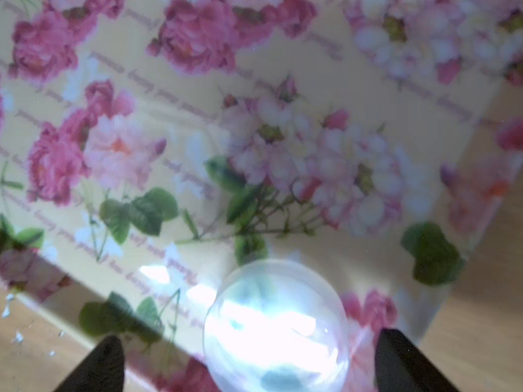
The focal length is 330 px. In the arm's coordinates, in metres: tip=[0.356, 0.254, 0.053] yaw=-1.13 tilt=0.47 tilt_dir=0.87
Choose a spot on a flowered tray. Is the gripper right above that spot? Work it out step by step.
Flowered tray: at (150, 76)
Where the gripper would land: (266, 294)
Offset right in the picture ≈ -0.048 m
Offset up in the picture ≈ 0.082 m
Picture right, in the arm's axes = (cos(yaw), sin(yaw)) = (cos(-1.13), sin(-1.13)) = (0.427, -0.904)
Picture up, in the arm's axes = (-sin(yaw), cos(yaw)) = (0.904, 0.427)
Move = offset right × picture right + offset up × picture up = -0.048 × (0.427, -0.904) + 0.082 × (0.904, 0.427) = (0.054, 0.078) m
Goal = tip + move = (0.356, 0.254) + (0.054, 0.078) = (0.410, 0.332) m
Length of the move = √(0.054² + 0.078²) = 0.095 m
Lined up (within 0.02 m)? 0.095 ≥ 0.02, so no
